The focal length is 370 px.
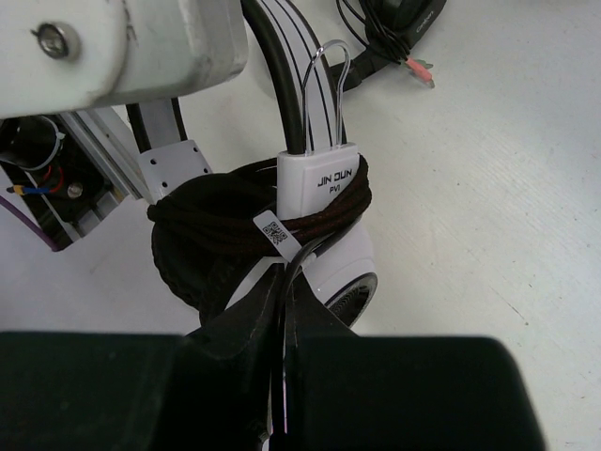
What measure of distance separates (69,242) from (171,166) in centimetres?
27.5

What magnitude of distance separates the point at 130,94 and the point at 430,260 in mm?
311

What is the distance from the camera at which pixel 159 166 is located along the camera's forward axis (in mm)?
220

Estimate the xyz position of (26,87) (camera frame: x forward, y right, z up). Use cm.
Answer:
(6.2, -4.7, 2.4)

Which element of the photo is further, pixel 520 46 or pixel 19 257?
pixel 19 257

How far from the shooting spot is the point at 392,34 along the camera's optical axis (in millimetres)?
311

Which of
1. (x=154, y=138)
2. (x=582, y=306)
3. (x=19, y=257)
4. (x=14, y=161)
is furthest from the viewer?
(x=19, y=257)

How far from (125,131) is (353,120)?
26.9 centimetres

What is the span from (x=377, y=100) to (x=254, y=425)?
35.0cm

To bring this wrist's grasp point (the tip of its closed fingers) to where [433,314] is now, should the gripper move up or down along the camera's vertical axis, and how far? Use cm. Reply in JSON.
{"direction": "down", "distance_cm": 5.7}

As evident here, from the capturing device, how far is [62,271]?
41.4cm

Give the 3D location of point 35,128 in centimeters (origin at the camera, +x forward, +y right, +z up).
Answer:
(39.1, -28.6, 11.1)

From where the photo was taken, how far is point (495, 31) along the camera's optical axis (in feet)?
1.140

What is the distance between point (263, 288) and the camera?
0.110 metres

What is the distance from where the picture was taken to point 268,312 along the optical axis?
9.2cm

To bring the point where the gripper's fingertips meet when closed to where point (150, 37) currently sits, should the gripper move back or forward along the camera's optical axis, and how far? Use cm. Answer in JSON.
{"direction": "back", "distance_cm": 9.5}

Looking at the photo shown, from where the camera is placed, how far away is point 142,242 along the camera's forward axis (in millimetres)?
397

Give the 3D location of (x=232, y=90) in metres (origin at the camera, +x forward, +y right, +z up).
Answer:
(0.399, -0.075, 0.153)

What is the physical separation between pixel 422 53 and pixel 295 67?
275mm

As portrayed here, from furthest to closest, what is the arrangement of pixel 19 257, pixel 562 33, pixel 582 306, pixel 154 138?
1. pixel 19 257
2. pixel 562 33
3. pixel 582 306
4. pixel 154 138

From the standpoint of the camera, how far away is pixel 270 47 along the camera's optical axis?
13.9cm

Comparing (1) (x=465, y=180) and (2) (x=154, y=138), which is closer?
(2) (x=154, y=138)

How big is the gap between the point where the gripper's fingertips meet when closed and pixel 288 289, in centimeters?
4.0

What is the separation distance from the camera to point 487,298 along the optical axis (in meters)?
0.317

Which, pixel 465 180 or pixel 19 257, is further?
pixel 19 257

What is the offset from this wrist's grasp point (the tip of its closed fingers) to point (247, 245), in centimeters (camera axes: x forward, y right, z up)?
(0.9, -1.7, 1.0)

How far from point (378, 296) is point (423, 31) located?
0.795ft
